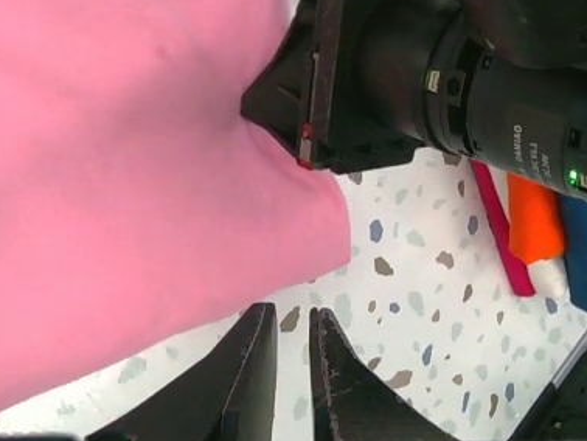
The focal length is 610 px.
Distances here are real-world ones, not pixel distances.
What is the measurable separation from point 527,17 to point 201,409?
120 mm

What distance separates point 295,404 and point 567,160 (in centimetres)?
26.2

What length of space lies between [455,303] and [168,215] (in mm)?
242

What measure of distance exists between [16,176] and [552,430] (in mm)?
454

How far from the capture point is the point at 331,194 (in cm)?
38.8

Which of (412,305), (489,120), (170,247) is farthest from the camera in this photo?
(412,305)

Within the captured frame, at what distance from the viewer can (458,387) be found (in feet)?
1.520

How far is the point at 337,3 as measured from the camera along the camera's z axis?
22.3 cm

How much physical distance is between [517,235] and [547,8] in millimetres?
311

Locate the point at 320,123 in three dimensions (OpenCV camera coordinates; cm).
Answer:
(1.1, -3.9, 24.1)

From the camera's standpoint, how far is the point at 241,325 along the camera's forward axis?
128 mm

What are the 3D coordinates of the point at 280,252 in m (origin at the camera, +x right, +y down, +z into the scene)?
(-0.008, 0.019, 0.369)

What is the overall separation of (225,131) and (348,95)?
12.5cm

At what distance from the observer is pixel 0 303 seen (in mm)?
289

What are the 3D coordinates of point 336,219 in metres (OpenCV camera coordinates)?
(0.028, -0.001, 0.390)

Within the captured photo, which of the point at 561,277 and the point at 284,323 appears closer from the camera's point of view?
the point at 284,323

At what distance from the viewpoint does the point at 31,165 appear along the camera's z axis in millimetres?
293

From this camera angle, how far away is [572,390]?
52.5cm

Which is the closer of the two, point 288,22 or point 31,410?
point 31,410

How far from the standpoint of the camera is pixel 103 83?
30.8 cm

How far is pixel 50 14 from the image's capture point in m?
0.297

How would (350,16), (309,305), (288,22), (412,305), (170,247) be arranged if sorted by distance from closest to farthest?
(350,16) < (170,247) < (288,22) < (309,305) < (412,305)

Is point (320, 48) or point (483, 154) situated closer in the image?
point (483, 154)
